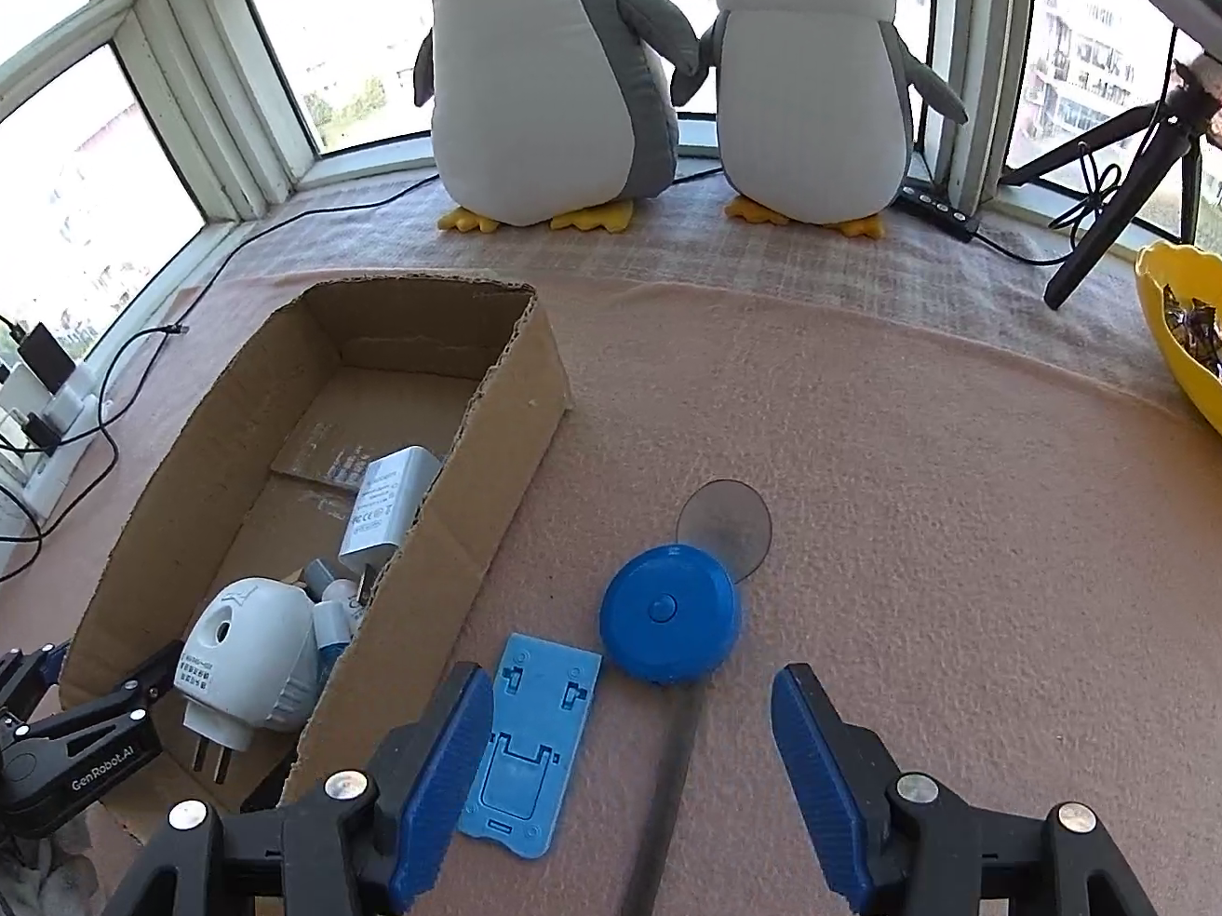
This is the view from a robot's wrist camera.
Tell me how wide the blue round tape measure is. [meters]
Maybe 0.050 m.
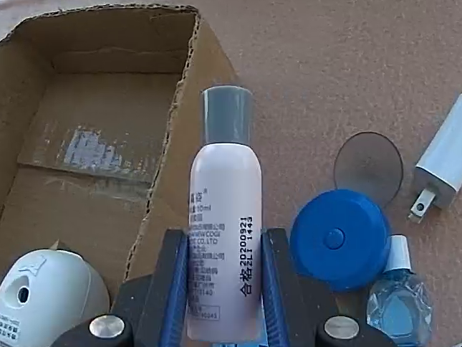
Tell me how wide the small white bottle is. [meters]
Maybe 0.018 m.
